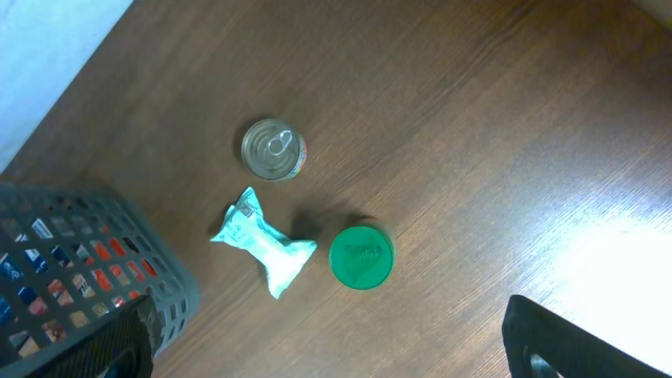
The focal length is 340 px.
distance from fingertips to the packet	34 cm
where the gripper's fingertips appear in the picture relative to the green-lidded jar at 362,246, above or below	below
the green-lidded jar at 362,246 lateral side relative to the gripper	right
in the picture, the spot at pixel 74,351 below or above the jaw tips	below
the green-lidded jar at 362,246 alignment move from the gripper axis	right by 3 cm, down by 13 cm
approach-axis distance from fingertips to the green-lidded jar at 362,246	22 cm
